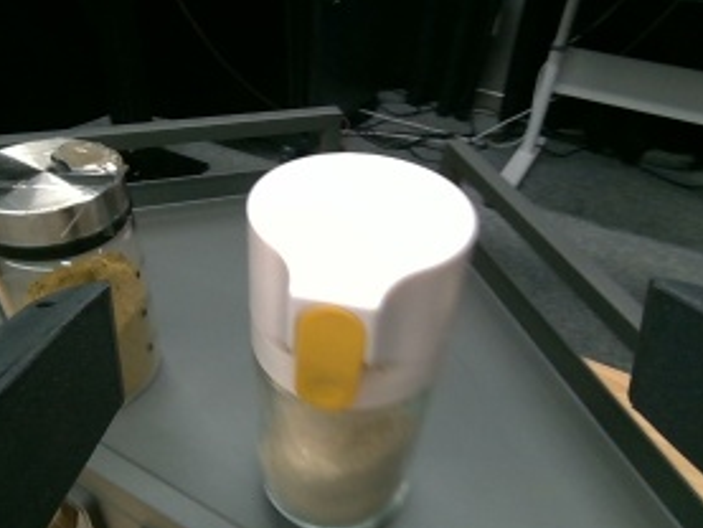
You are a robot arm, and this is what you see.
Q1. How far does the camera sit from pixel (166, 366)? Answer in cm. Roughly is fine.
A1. 29cm

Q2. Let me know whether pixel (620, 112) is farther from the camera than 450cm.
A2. no

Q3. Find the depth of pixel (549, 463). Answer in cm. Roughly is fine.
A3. 27cm

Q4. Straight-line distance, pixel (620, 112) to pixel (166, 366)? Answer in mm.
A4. 2715mm

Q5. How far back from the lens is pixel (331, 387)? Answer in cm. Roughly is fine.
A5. 15cm

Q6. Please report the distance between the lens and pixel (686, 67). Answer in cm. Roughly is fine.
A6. 207cm

